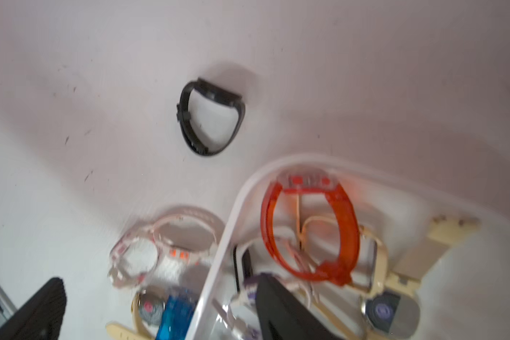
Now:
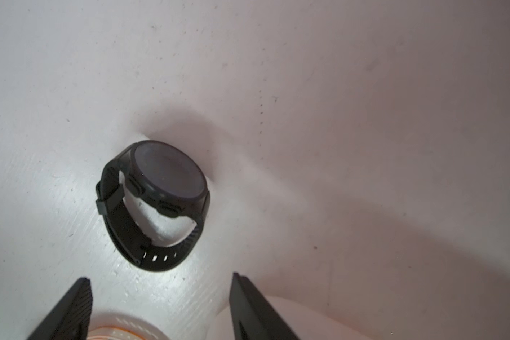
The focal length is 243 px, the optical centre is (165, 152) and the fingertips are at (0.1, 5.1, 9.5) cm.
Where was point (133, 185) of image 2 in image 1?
[201, 88]
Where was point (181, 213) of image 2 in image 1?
[230, 103]
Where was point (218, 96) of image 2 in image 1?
[247, 52]
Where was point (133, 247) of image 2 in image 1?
[196, 141]
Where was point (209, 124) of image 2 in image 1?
[243, 69]
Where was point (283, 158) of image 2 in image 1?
[289, 83]
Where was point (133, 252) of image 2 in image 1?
[195, 144]
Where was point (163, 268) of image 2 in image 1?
[216, 156]
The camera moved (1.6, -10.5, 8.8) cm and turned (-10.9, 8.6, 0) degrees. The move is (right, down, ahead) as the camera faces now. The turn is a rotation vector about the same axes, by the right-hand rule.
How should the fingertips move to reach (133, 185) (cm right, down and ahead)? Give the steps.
In image 1: (201, 88)
Lens distortion: small
Corrected for the turn = (201, 88) rotated by (10.9, -8.6, 0) degrees = (165, 36)
Disparity in y = 36 − 185 = -149 px
Pixels from centre = 36 − 152 = -116 px
Depth = (focal length × move down − pixels from centre × move ahead) ÷ disparity = (243 × (-10.5) − (-116) × 8.8) ÷ (-149) = (-2551.5 − (-1020.8)) ÷ (-149) = -1530.7 ÷ (-149) = 10.3 cm
Right of the camera = (x − centre x) × depth ÷ focal length = (133 − 165) × 10.3 ÷ 243 = -1.4 cm
Down from the camera = (y − centre y) × depth ÷ focal length = (185 − 152) × 10.3 ÷ 243 = 1.4 cm
From the fingertips = (right, down, depth) − fingertips = (-1.4, 1.4, 10.3) − (0.1, 5.1, 9.5) = (-1.5, -3.7, 0.8) cm
Would the fingertips close on that exact spot? no
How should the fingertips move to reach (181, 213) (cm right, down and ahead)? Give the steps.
In image 1: (230, 103)
Lens distortion: small
Corrected for the turn = (230, 103) rotated by (10.9, -8.6, 0) degrees = (195, 55)
Disparity in y = 55 − 213 = -158 px
Pixels from centre = 55 − 152 = -97 px
Depth = (focal length × move down − pixels from centre × move ahead) ÷ disparity = (243 × (-10.5) − (-97) × 8.8) ÷ (-158) = (-2551.5 − (-853.6)) ÷ (-158) = -1697.9 ÷ (-158) = 10.7 cm
Right of the camera ≈ 0.7 cm
Down from the camera ≈ 2.5 cm
From the fingertips = (right, down, depth) − fingertips = (0.7, 2.5, 10.7) − (0.1, 5.1, 9.5) = (0.6, -2.6, 1.2) cm
Would the fingertips close on that exact spot? no
